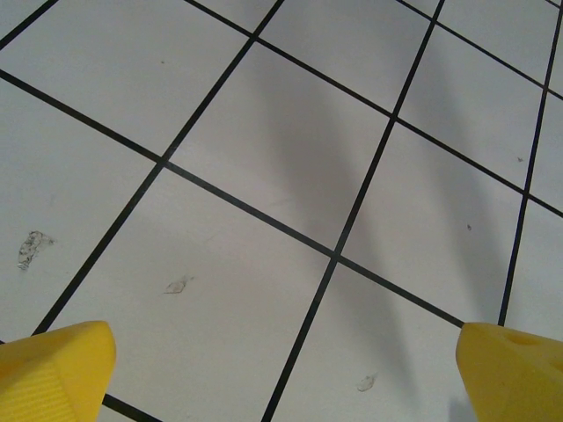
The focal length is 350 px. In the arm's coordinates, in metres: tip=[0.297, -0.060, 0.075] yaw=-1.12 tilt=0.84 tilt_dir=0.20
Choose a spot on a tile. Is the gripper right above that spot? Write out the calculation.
Tile: pixel (94, 54)
Going straight down, the gripper lands at: (244, 338)
Offset right in the picture ≈ -0.085 m
Offset up in the picture ≈ 0.142 m
Picture right, in the arm's axes = (cos(yaw), sin(yaw)) = (cos(-1.12), sin(-1.12)) = (0.436, -0.900)
Picture up, in the arm's axes = (-sin(yaw), cos(yaw)) = (0.900, 0.436)
Move = offset right * picture right + offset up * picture up = -0.085 * (0.436, -0.900) + 0.142 * (0.900, 0.436) = (0.091, 0.138) m
New position = tip + move = (0.297, -0.060) + (0.091, 0.138) = (0.388, 0.078) m
Distance to move = sqrt(0.091^2 + 0.138^2) = 0.165 m
Lined up (within 0.02 m)? 0.165 >= 0.02, so no
